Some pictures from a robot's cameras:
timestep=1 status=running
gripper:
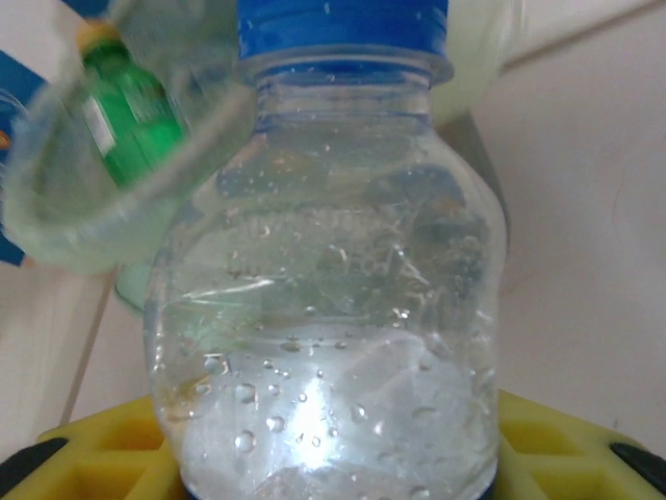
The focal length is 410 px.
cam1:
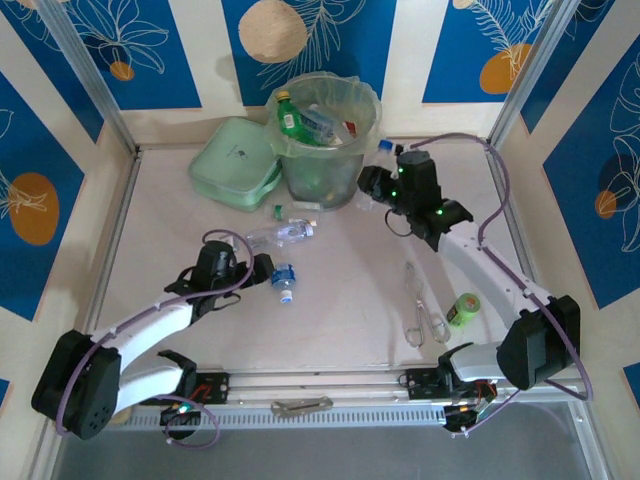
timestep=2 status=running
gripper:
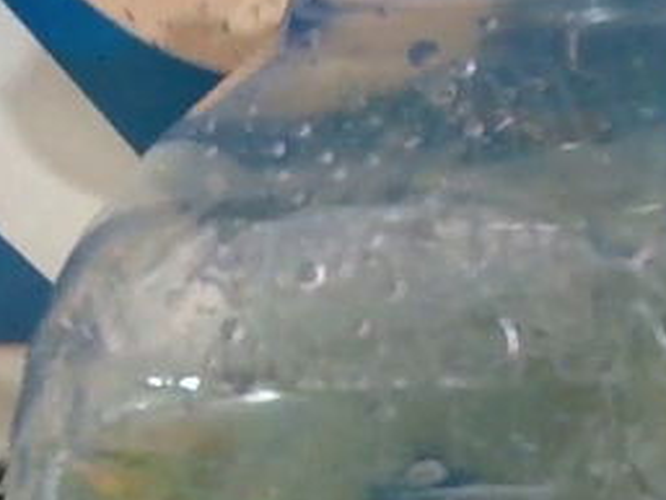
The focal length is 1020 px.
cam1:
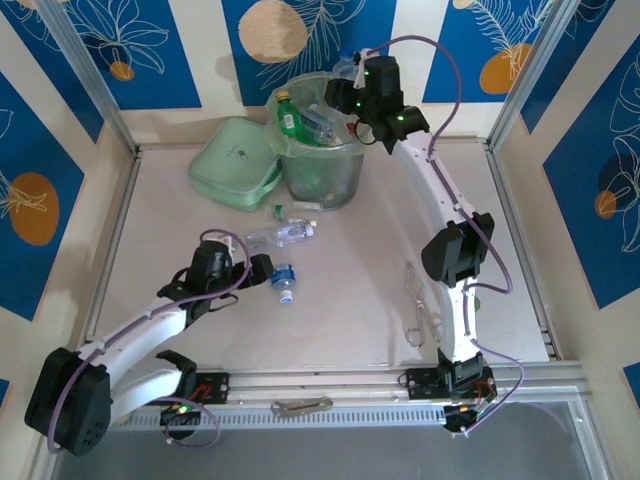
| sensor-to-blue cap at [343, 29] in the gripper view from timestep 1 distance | 6.4 centimeters |
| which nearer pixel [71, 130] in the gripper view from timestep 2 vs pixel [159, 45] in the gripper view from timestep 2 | pixel [159, 45] in the gripper view from timestep 2 |
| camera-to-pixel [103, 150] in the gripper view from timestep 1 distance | 26.0 centimeters |
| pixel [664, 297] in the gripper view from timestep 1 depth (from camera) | 27.5 centimeters |
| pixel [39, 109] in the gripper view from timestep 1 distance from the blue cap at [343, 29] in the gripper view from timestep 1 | 29.4 centimeters |
